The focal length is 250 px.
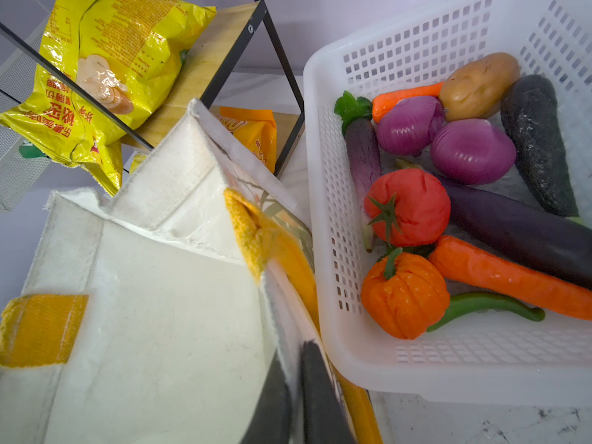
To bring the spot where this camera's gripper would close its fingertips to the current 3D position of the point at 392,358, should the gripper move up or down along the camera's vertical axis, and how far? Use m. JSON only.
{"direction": "down", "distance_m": 0.045}

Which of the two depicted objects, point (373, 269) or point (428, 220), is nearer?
point (428, 220)

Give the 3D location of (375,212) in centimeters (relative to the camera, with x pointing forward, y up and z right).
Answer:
(25.8, 0.9, 8.2)

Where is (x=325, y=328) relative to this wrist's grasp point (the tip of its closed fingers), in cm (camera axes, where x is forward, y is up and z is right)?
(9.4, -2.7, 2.4)

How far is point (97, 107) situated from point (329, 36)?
0.380m

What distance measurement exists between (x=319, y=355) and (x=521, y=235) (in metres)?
0.223

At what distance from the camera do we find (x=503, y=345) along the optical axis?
0.603 feet

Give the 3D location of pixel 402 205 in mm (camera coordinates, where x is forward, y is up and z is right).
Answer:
(228, 15, 97)

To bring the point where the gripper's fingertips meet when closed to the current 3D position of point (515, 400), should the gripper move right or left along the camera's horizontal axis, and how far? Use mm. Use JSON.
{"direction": "right", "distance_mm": 123}

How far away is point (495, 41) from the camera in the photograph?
0.939ft

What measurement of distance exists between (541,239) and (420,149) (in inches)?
5.26

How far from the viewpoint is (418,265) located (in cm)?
21.7

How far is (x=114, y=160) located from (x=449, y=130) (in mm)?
328

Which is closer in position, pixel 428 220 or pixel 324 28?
pixel 428 220

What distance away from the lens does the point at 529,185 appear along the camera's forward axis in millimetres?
245

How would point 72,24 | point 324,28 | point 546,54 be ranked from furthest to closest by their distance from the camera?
point 324,28
point 546,54
point 72,24

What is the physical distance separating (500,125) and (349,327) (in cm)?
26.1

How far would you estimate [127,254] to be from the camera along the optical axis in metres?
0.218

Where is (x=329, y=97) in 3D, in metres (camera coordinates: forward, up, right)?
(0.328, 0.155, 0.045)

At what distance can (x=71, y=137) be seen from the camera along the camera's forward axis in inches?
10.65

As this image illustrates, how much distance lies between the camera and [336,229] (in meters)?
0.240

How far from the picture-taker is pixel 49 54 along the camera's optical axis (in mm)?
248

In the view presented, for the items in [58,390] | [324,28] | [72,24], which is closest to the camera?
[58,390]

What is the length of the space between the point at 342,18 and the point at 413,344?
16.89 inches

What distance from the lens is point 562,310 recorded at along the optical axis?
198 mm

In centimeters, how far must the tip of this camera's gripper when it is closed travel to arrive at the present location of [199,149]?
11.3

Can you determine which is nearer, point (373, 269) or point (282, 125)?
point (373, 269)
